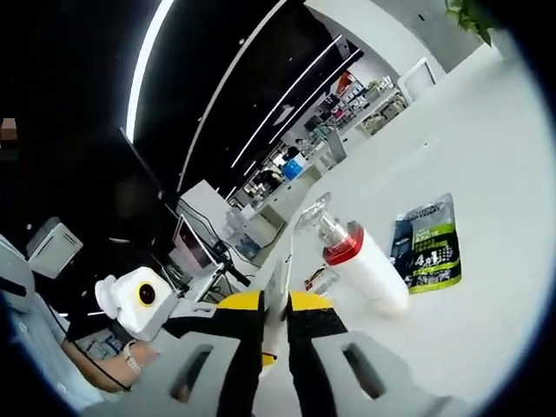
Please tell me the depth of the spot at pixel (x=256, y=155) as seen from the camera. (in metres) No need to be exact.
It's about 5.64 metres away.
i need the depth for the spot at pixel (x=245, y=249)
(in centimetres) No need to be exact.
Its depth is about 405 centimetres.
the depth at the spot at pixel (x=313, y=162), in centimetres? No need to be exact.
It's 266 centimetres away.
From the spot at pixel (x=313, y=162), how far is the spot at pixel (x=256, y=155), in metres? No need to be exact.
approx 3.35 metres
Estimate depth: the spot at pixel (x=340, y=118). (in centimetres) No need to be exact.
About 430 centimetres.
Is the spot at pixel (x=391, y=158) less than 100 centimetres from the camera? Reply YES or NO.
YES
